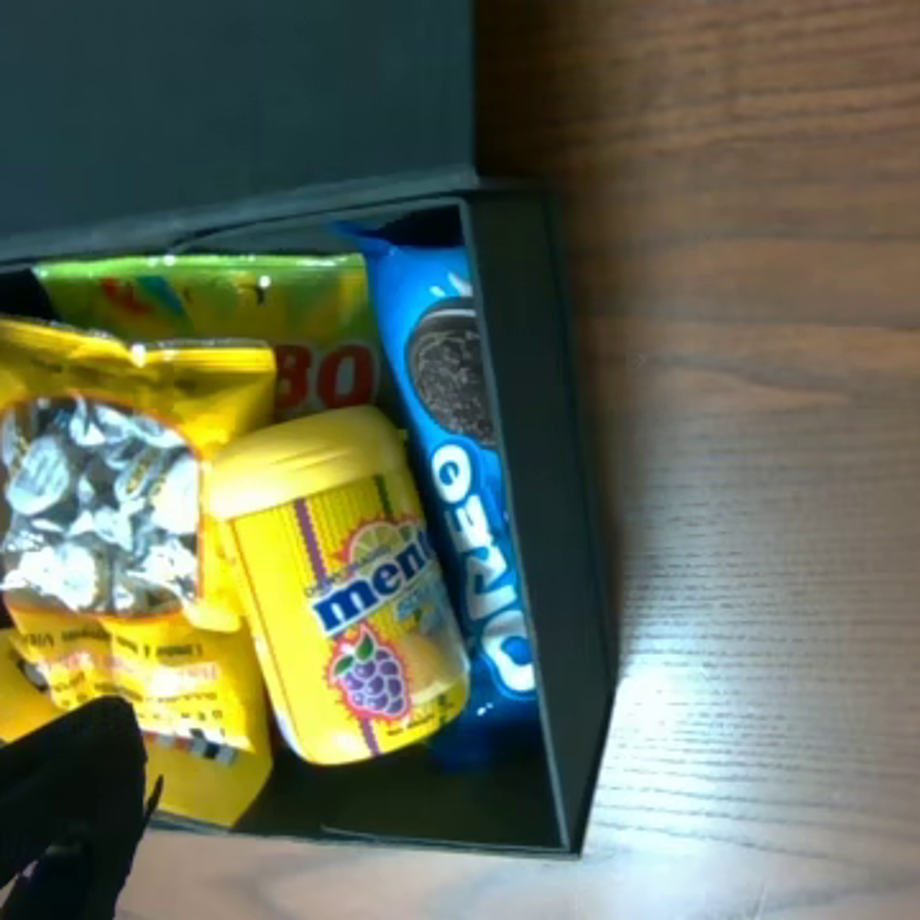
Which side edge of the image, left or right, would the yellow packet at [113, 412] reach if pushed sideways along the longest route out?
Right.

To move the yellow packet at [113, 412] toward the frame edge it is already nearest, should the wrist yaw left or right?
Right.

